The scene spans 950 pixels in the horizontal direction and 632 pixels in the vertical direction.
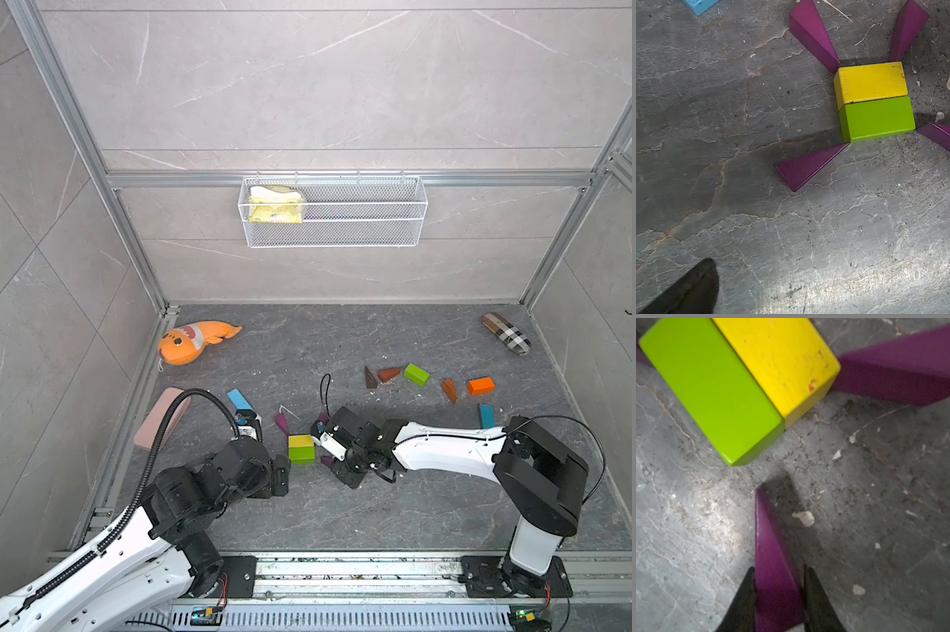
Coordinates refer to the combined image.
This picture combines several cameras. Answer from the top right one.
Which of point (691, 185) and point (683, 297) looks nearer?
point (683, 297)

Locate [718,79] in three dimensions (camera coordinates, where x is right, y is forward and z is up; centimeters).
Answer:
(-6.1, 24.8, 6.4)

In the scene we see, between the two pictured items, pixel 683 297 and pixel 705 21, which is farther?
pixel 705 21

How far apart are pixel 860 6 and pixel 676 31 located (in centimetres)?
17.0

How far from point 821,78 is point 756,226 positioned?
0.438 ft

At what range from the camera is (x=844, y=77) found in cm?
21.8

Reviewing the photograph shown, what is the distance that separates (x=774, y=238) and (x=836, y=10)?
0.676 ft

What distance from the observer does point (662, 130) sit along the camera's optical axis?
0.245m

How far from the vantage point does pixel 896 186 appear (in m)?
0.242

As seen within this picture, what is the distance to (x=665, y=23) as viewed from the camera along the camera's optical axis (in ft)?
0.821

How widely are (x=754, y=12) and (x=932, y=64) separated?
182mm

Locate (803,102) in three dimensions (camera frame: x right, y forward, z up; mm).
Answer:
(11, 247, 47)

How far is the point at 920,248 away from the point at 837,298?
84 mm

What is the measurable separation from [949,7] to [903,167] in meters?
0.176

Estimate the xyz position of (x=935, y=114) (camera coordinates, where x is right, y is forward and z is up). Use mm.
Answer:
(144, 246, 39)

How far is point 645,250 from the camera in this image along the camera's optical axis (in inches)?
9.48

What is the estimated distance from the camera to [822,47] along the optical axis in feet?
0.730

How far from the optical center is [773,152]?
24.4 centimetres

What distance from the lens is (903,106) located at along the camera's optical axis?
0.217 meters

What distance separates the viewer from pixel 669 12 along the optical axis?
25.1 centimetres
